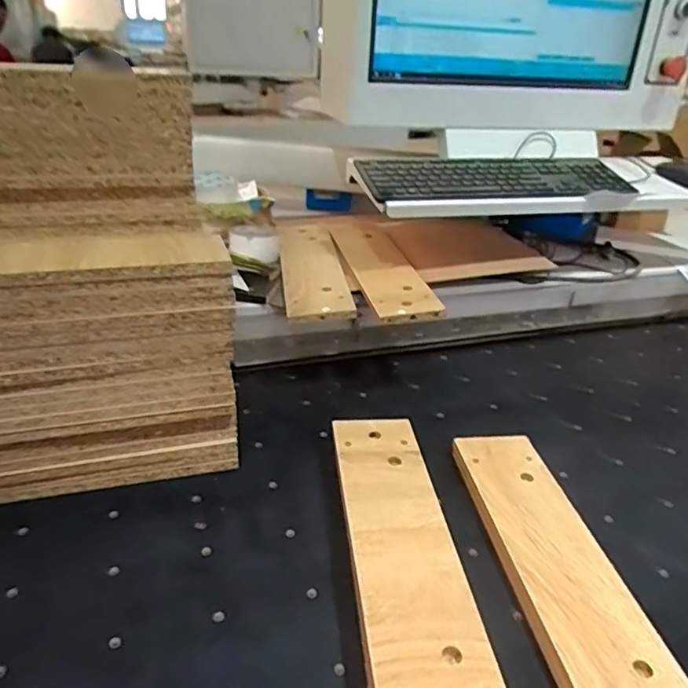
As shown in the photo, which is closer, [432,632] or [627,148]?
[432,632]

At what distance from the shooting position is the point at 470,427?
2.521ft

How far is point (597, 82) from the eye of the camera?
961 millimetres

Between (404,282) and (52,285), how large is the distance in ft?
1.488

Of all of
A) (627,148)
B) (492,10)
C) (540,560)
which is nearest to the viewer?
(540,560)

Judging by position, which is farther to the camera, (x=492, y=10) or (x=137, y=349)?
(x=492, y=10)

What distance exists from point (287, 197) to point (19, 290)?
0.720 metres

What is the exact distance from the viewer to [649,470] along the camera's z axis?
2.304 ft

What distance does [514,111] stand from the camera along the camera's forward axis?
3.206 ft

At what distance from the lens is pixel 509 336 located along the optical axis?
95.5 centimetres

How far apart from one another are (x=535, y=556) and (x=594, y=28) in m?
0.797

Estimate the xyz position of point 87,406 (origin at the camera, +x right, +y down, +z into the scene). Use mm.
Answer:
(-250, 61, 578)

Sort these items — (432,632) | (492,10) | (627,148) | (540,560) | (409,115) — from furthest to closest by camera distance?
1. (627,148)
2. (409,115)
3. (492,10)
4. (540,560)
5. (432,632)

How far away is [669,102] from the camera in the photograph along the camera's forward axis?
100.8cm

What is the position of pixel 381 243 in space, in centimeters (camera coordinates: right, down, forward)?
(6.0, -16.0, 94.6)

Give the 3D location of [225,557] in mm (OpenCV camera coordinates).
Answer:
(-112, 200, 558)

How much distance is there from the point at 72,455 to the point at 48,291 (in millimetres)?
175

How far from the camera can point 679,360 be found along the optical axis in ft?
3.115

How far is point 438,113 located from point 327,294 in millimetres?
390

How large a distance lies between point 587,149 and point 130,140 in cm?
74.6

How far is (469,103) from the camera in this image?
95.5 centimetres

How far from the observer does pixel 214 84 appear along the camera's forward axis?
84.56 inches

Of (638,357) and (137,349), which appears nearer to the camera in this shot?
(137,349)
